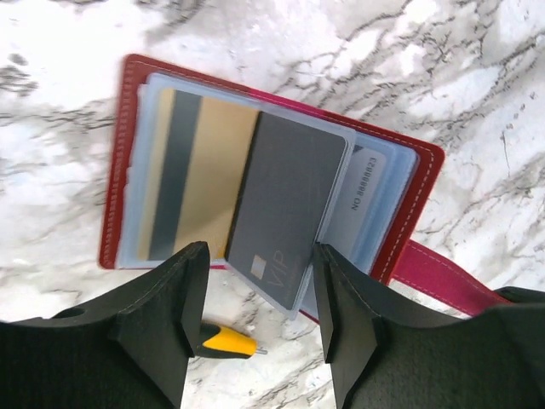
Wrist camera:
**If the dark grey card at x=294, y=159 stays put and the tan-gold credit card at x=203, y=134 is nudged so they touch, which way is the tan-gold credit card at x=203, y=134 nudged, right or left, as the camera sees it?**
right

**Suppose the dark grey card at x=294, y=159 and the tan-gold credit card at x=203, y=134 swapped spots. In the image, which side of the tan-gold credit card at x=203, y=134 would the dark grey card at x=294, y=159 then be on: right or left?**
left

